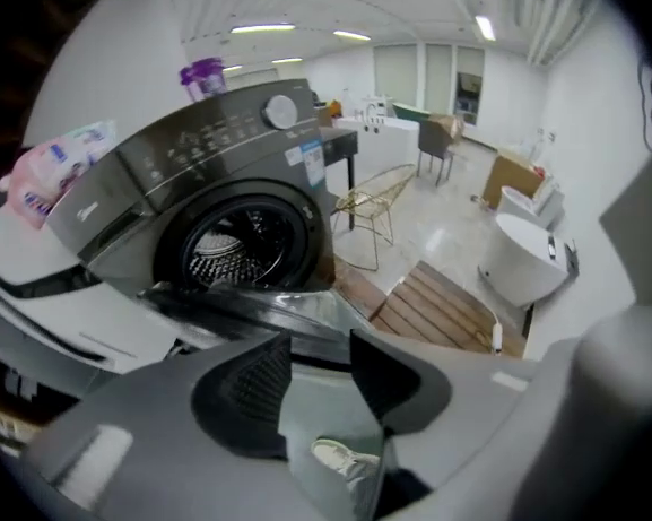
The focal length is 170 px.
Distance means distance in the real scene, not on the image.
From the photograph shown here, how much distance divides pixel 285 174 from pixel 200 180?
176 mm

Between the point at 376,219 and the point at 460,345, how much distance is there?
127.3cm

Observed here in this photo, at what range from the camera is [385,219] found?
1635mm

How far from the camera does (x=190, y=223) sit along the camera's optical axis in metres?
0.265

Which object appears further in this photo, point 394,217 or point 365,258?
point 394,217

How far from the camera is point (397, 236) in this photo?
149.0cm

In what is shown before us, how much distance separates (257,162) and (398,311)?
94.7 cm

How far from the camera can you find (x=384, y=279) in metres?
1.240

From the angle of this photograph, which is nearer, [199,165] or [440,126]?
[199,165]

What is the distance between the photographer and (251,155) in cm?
26.5

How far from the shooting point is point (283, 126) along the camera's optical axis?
259mm

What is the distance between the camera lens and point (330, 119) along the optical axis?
10.613 ft

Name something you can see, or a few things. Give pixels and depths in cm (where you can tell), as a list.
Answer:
- door [255, 309]
- drum [233, 244]: 84.5 cm

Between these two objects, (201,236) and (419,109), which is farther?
(419,109)

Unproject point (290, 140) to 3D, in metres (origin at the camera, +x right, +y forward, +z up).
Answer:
(-0.071, 0.301, 0.250)

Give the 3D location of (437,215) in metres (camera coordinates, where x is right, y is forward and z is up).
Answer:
(1.213, 1.624, 0.473)

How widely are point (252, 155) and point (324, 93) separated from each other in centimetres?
715.6

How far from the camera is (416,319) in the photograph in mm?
863
